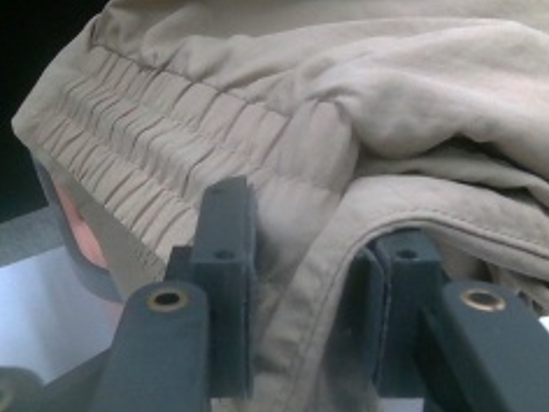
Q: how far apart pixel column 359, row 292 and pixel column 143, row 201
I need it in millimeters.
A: 97
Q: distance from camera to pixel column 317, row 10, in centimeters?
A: 17.7
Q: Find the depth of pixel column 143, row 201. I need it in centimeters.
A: 16.4
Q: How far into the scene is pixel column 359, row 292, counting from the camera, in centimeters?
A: 8.8
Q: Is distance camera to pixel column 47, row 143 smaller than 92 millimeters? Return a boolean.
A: false
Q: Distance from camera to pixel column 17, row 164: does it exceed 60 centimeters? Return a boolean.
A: true
